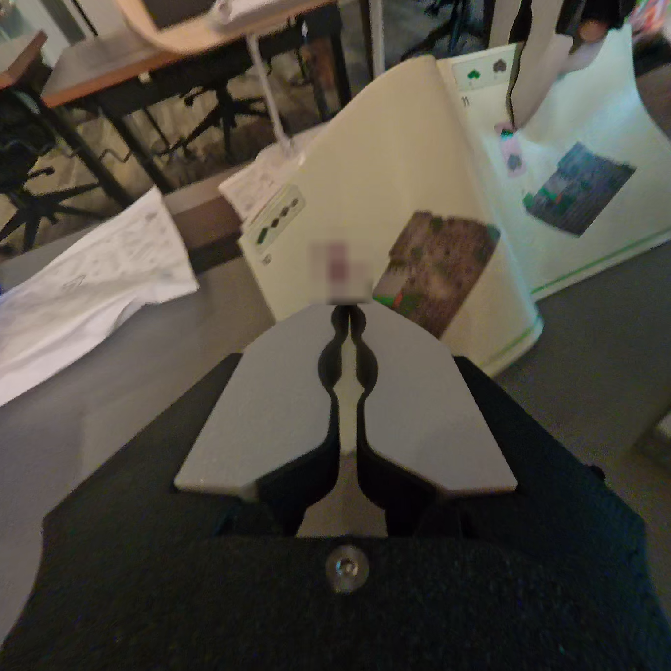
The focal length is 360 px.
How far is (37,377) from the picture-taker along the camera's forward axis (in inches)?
12.73

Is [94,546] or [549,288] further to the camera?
[549,288]

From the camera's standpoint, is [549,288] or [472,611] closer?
[472,611]

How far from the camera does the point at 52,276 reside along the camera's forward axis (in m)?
0.395

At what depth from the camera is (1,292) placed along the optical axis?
44.8cm

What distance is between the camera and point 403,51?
8.016 ft

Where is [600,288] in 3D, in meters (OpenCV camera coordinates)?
(0.195, -0.036, 0.250)

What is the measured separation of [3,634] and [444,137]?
38.6 cm

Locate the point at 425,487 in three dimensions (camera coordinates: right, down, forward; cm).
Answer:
(1.7, 2.7, 6.5)

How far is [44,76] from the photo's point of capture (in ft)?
4.995

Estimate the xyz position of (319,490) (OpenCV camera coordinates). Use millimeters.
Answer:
(-3, 32, 77)

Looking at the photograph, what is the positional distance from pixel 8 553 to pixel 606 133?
52.8cm

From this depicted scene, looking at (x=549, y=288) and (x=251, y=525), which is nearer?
(x=251, y=525)

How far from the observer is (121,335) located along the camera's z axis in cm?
35.0

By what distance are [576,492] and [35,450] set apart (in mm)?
365

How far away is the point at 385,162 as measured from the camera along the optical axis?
8.01 inches

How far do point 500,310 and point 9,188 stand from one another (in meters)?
2.293

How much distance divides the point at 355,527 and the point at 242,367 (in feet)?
0.513

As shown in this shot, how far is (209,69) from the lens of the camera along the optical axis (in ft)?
4.398

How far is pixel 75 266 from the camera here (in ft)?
1.297

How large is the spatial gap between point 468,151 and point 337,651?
0.241 meters
